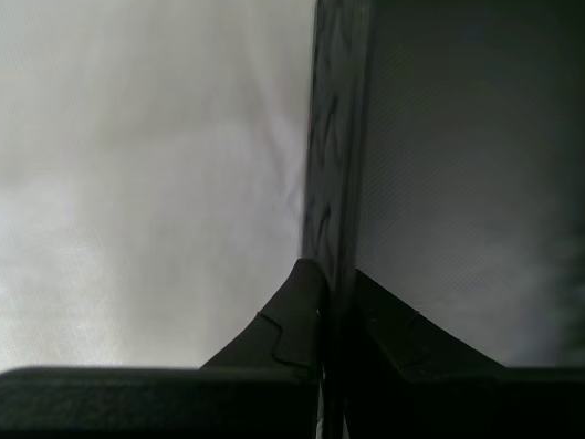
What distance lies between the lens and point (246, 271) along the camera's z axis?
0.614 ft

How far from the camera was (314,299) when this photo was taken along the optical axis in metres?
0.080

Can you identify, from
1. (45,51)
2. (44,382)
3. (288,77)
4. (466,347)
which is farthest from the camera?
(288,77)

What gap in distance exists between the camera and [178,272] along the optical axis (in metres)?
0.178

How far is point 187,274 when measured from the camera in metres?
0.179

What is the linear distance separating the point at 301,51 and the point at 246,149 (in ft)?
0.160

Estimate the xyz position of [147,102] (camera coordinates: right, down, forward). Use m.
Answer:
(-0.057, -0.046, 0.166)

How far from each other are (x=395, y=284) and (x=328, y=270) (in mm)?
71

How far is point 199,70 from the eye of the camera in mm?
171

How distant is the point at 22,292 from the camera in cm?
16.1

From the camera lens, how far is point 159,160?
17.1 cm

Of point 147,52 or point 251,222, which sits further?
point 251,222

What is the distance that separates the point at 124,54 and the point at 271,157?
7.0 cm

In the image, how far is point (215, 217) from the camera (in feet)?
0.591

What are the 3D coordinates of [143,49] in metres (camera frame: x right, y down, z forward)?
(-0.058, -0.066, 0.164)

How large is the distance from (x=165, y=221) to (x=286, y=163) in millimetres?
57

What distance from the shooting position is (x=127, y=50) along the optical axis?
6.37 inches

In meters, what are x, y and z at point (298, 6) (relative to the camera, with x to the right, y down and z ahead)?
(0.002, -0.091, 0.181)

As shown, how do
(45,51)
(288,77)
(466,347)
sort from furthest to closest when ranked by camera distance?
(288,77), (45,51), (466,347)

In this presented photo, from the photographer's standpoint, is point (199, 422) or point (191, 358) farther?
point (191, 358)

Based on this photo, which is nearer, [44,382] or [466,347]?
[44,382]

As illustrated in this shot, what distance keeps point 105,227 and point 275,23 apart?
0.355 ft

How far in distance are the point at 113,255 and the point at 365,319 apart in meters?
0.127
